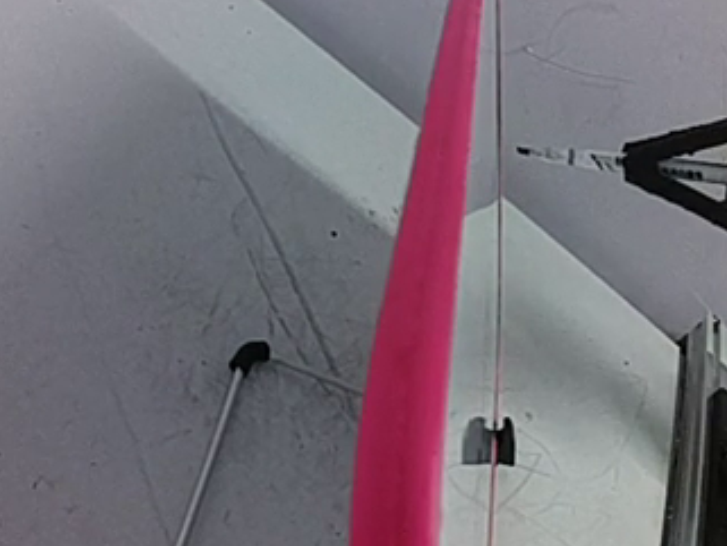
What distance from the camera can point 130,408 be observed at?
351 millimetres

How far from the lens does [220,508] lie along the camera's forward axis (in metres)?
0.34

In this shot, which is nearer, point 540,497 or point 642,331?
point 540,497

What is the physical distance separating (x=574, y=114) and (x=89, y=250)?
44.5cm

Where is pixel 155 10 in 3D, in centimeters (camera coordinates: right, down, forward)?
(-17.0, -20.8, 58.1)

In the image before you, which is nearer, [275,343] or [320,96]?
[275,343]

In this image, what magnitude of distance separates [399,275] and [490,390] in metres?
0.44

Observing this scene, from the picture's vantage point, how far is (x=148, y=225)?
0.43 m

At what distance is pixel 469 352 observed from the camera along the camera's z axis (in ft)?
1.69

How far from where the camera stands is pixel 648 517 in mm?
497

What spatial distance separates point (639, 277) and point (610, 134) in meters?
0.14

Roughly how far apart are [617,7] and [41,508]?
56.7 centimetres

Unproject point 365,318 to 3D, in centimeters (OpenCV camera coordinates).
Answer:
(0.1, 2.8, 48.1)

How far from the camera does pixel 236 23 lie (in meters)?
0.64

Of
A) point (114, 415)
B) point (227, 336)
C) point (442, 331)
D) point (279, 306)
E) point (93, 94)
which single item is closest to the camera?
point (442, 331)

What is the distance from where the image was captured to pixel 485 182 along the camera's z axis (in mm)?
690

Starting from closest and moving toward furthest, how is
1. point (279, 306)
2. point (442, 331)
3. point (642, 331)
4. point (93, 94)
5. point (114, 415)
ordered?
point (442, 331) < point (114, 415) < point (279, 306) < point (93, 94) < point (642, 331)

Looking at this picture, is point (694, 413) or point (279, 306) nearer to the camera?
point (279, 306)

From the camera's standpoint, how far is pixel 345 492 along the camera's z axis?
0.39 metres

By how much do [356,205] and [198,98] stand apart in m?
0.14

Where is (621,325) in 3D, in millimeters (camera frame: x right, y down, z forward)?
(225, 47, 649)

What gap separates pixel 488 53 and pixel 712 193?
34.2cm

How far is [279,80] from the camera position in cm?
61.2
